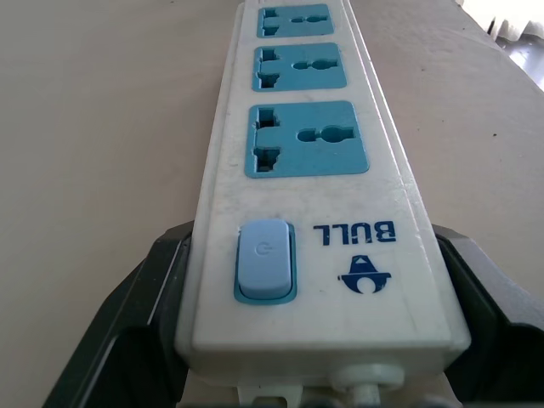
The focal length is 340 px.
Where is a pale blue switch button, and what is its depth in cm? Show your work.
Pixel: (265, 278)
Edges: (261, 219), (266, 299)
Size in the image = √((266 - 261)² + (299 - 219)²) = 80 px
Physical size ≈ 1.7 cm
Depth = focal length × physical size / size in the image = 340 × 1.7 / 80 = 7.2 cm
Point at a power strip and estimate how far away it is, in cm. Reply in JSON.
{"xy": [318, 285], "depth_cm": 6.8}
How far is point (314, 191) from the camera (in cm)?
8.1
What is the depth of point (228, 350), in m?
0.06
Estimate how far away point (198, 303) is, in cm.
6.7
